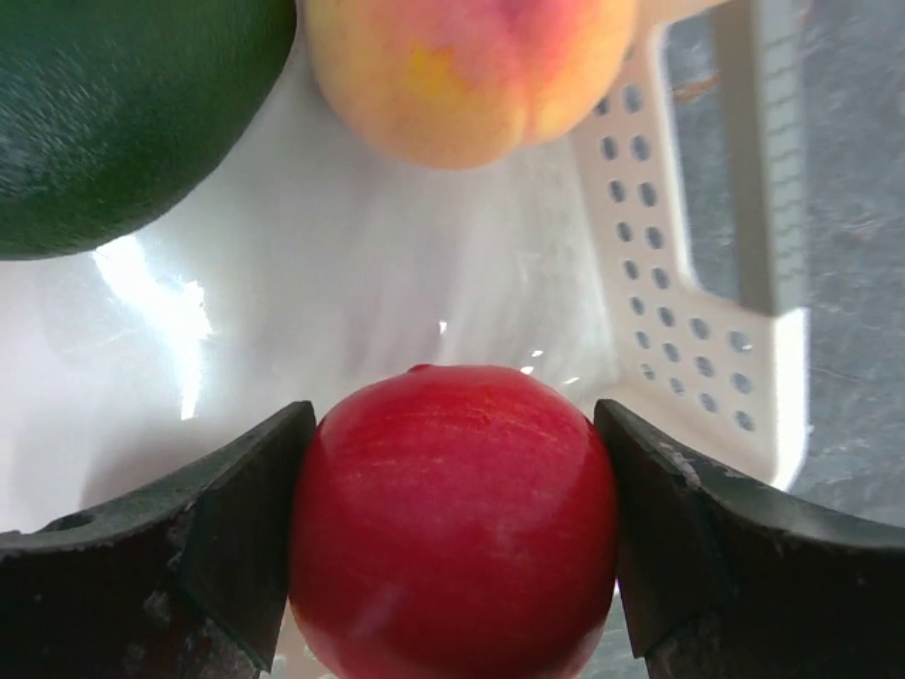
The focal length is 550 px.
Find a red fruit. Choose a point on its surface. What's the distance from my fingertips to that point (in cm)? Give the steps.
Where the fingertips would meet: pixel (452, 410), depth: about 14.9 cm
Red fruit: pixel (454, 531), depth: about 9.3 cm
Ahead = object depth - fingertip depth = 9.3 - 14.9 = -5.6 cm
Right of the fingertips: about 0.1 cm
Down from the fingertips: about 1.3 cm
Total distance = sqrt(ahead^2 + right^2 + down^2) = sqrt((-5.6)^2 + 0.1^2 + 1.3^2) = 5.7 cm
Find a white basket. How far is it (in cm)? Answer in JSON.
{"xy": [325, 268], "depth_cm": 18.6}
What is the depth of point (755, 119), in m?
0.130
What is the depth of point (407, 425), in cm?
10.5
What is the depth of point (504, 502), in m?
0.097
